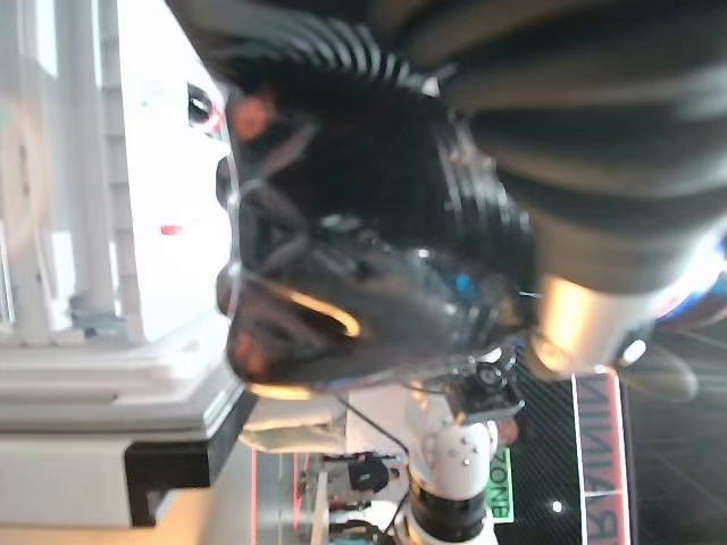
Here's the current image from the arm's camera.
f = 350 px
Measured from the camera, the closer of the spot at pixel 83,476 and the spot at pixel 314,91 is the spot at pixel 314,91.
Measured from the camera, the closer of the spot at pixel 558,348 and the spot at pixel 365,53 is the spot at pixel 365,53.
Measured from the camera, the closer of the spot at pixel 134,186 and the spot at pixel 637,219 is the spot at pixel 637,219.
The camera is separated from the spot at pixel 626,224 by 7.2 centimetres.
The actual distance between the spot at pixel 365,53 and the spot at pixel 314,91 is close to 2.7 centimetres.
